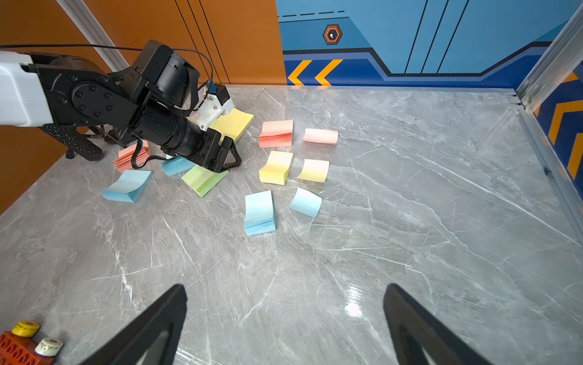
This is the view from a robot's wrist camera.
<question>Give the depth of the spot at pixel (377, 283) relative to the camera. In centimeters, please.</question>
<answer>29.6 cm</answer>
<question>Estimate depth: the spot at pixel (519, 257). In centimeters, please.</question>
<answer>28.7 cm</answer>
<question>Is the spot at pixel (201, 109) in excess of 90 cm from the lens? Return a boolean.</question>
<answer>False</answer>
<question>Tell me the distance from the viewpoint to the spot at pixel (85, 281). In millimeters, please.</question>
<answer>365 mm</answer>
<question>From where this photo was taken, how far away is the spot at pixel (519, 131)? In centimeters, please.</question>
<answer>40.0 cm</answer>
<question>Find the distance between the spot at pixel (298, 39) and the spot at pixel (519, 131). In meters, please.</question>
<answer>0.512 m</answer>
